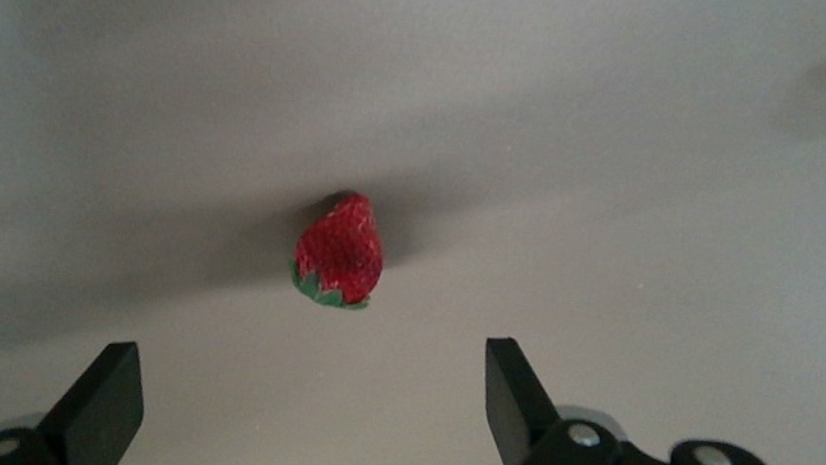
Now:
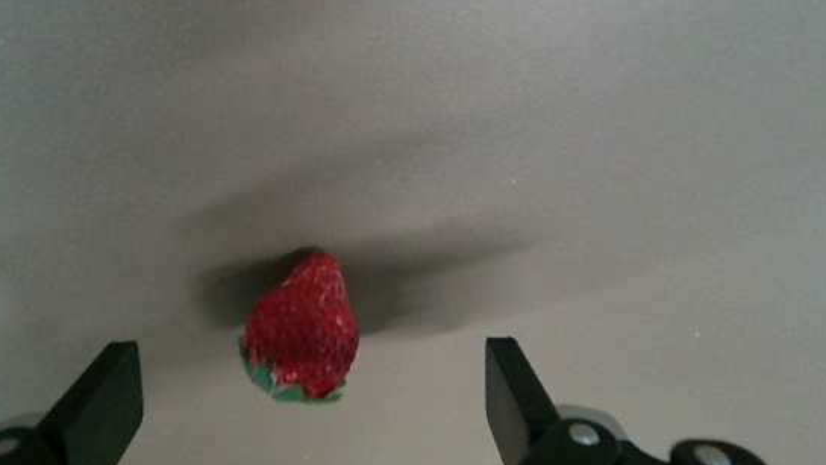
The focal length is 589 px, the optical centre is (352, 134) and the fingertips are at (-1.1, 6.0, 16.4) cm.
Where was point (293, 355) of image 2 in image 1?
[336, 267]
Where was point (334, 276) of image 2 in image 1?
[368, 211]
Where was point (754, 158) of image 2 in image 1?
[703, 137]
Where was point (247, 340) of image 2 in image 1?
[298, 257]
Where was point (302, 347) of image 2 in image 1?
[344, 262]
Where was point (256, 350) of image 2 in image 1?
[306, 264]
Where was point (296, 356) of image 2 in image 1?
[339, 269]
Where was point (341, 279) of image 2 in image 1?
[373, 214]
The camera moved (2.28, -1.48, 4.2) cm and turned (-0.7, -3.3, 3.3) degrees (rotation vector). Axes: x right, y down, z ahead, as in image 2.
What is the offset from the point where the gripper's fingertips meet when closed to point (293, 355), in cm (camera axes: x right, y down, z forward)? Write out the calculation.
Same point in image 1: (336, 267)
Lens distortion: small
Without the rotation = (336, 267) rotated by (0.7, 3.3, -3.3) degrees = (377, 259)
Parallax in y = 259 - 355 = -96 px
Pixels from centre = 259 - 134 = 125 px
Depth = (focal length × move down - pixels from centre × move ahead) / parallax = (589 × (-1.48) - 125 × 4.2) / (-96) = (-871.72 - 525) / (-96) = -1396.72 / (-96) = 14.5 cm
Right of the camera = (x - centre x) × depth / focal length = (293 - 352) × 14.5 / 589 = -1.5 cm
Down from the camera = (y - centre y) × depth / focal length = (355 - 134) × 14.5 / 589 = 5.4 cm
From the fingertips = (right, down, depth) - fingertips = (-1.5, 5.4, 14.5) - (-1.1, 6.0, 16.4) = (-0.4, -0.6, -1.9) cm
Between the fingers? yes
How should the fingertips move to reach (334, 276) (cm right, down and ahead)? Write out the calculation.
Same point in image 1: (368, 211)
Lens distortion: small
Without the rotation = (368, 211) rotated by (0.7, 3.3, -3.3) degrees = (406, 202)
Parallax in y = 202 - 276 = -74 px
Pixels from centre = 202 - 134 = 68 px
Depth = (focal length × move down - pixels from centre × move ahead) / parallax = (589 × (-1.48) - 68 × 4.2) / (-74) = (-871.72 - 285.6) / (-74) = -1157.32 / (-74) = 15.6 cm
Right of the camera = (x - centre x) × depth / focal length = (334 - 352) × 15.6 / 589 = -0.5 cm
Down from the camera = (y - centre y) × depth / focal length = (276 - 134) × 15.6 / 589 = 3.8 cm
From the fingertips = (right, down, depth) - fingertips = (-0.5, 3.8, 15.6) - (-1.1, 6.0, 16.4) = (0.6, -2.2, -0.8) cm
Between the fingers? no
